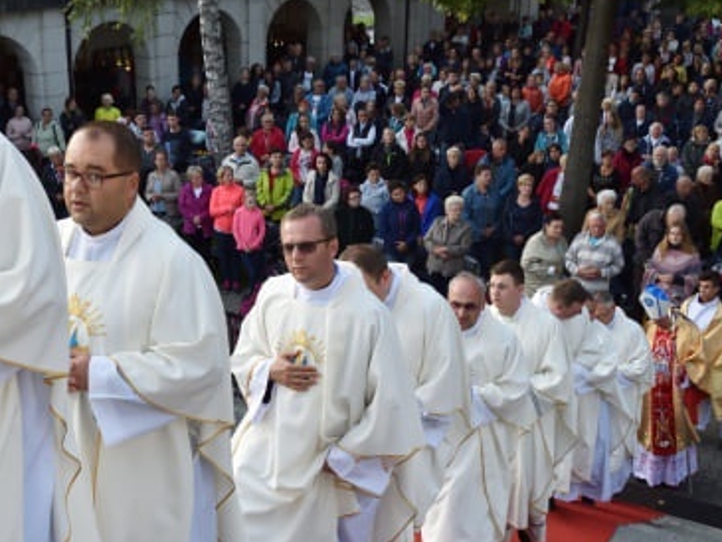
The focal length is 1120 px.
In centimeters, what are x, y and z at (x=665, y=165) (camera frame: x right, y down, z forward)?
(349, -120, 1351)

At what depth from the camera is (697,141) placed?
14.8 meters

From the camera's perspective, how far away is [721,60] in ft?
73.2

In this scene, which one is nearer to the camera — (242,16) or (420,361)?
(420,361)

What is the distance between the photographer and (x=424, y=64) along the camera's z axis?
21.0 meters

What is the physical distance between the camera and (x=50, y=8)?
706 inches

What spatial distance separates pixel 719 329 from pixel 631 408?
6.83 feet

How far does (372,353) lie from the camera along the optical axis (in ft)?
15.6

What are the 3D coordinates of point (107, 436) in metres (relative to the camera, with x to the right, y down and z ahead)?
(-0.77, 0.50, 3.36)

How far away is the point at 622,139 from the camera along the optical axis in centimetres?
1562

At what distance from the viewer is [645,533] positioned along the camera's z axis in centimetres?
792

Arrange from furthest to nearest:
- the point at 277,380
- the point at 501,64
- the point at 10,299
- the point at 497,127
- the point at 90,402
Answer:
1. the point at 501,64
2. the point at 497,127
3. the point at 277,380
4. the point at 90,402
5. the point at 10,299

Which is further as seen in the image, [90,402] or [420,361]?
[420,361]

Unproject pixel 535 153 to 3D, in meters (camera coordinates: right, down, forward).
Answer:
(2.17, -1.47, 14.62)

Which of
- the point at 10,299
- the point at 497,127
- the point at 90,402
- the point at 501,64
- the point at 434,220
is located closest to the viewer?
the point at 10,299

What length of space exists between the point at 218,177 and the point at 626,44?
11.7 meters

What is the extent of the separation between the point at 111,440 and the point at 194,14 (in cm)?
1844

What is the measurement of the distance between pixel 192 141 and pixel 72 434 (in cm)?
1444

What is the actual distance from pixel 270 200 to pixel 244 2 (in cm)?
915

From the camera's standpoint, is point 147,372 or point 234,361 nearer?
point 147,372

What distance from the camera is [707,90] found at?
17.6m

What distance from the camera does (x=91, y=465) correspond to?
355cm

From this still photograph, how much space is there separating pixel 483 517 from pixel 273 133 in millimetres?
9963
